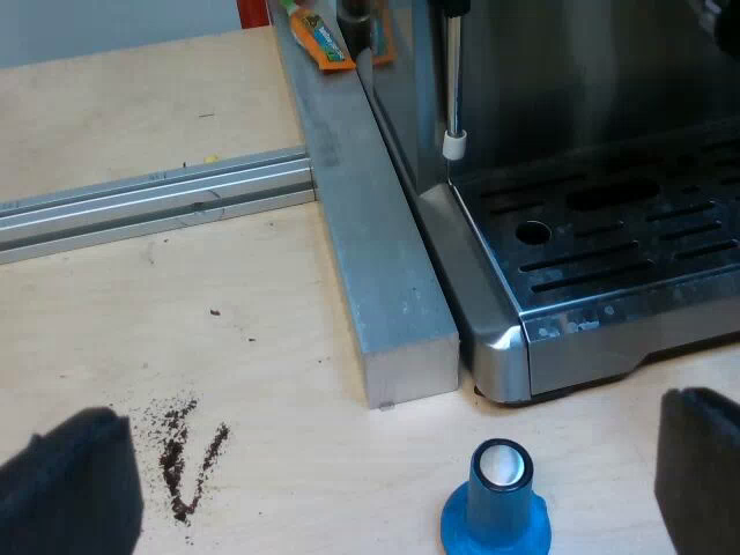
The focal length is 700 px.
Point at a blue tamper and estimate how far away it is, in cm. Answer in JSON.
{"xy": [494, 513], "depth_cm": 29.1}
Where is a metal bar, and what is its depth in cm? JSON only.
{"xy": [183, 197], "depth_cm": 48.6}
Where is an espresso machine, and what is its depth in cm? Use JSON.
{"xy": [561, 133], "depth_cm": 42.4}
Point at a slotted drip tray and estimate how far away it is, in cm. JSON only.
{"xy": [599, 222], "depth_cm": 39.4}
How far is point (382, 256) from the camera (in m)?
0.397
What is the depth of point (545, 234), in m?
0.393
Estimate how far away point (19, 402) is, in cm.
41.0
